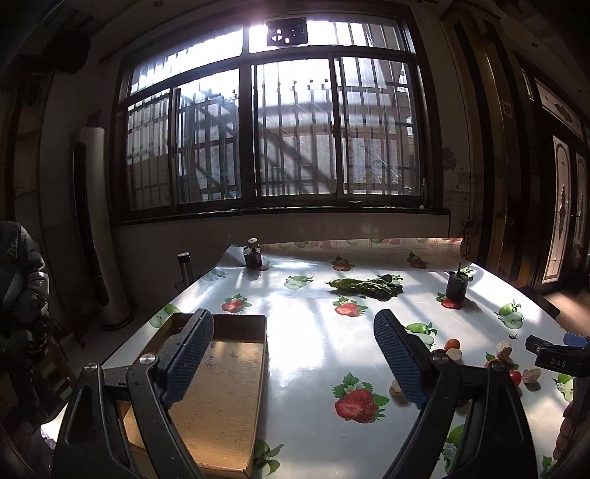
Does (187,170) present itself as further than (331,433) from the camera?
Yes

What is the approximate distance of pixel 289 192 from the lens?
5.022ft

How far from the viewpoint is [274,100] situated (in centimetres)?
134.9

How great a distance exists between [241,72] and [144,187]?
1.259 m

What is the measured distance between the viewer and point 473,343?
301 mm

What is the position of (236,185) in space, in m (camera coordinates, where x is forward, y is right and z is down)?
(1.548, -0.415, -0.447)

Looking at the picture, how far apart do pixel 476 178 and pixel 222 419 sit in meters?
1.785

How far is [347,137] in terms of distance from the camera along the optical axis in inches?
53.04

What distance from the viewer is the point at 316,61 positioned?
47.67 inches

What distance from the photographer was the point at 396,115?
125.8 centimetres

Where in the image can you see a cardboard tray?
(221, 391)

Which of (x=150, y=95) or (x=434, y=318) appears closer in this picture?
(x=434, y=318)

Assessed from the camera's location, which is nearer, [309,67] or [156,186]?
[309,67]

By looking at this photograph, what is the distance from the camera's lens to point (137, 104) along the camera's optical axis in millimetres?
1392

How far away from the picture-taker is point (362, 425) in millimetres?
208

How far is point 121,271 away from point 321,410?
2194mm

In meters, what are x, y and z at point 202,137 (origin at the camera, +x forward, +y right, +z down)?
(1.467, -0.690, -0.836)

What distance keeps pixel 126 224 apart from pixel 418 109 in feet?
8.074
